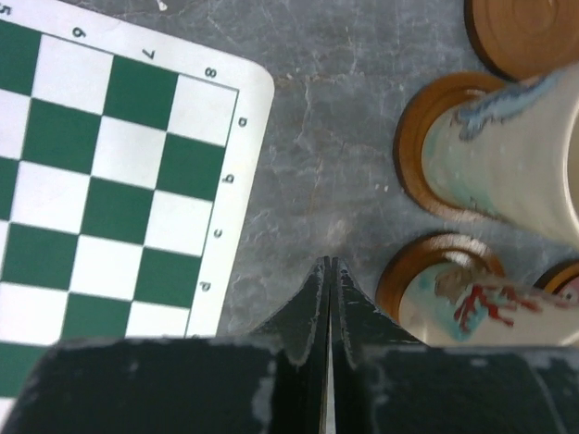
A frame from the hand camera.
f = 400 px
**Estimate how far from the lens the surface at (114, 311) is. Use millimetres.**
271 millimetres.

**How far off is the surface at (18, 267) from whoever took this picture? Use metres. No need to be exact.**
0.26 metres.

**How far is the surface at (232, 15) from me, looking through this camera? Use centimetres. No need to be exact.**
26 centimetres.

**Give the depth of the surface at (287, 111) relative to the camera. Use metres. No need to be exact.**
0.27 metres.

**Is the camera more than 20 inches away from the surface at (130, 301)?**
No.

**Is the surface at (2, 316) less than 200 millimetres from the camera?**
No.

